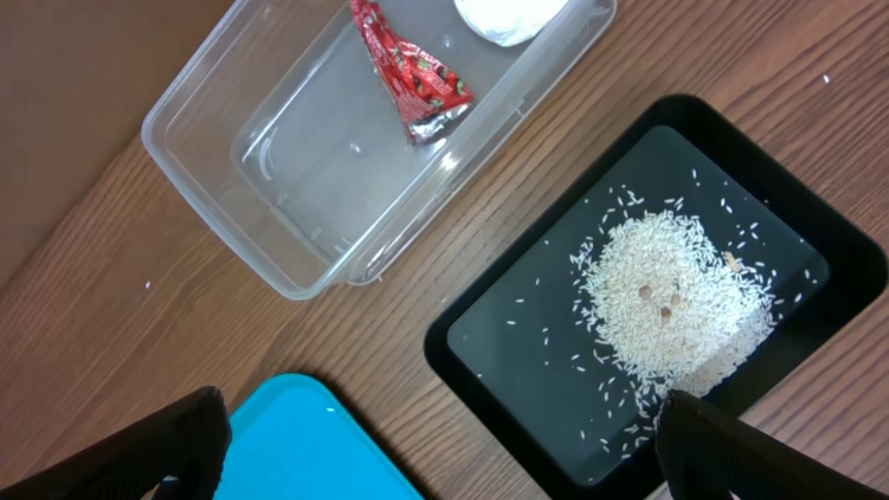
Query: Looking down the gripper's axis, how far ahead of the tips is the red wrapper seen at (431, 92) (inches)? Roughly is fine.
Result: 12 inches more.
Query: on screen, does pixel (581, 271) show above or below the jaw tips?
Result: Pixel (581, 271) appears above the jaw tips in the image.
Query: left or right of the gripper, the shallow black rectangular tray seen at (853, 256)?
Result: That's right.
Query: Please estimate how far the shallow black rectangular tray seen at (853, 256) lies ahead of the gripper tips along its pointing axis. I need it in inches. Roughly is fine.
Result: 8 inches.
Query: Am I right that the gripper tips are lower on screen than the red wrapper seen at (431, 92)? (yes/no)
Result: Yes.
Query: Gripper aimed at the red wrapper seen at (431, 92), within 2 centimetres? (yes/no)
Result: no
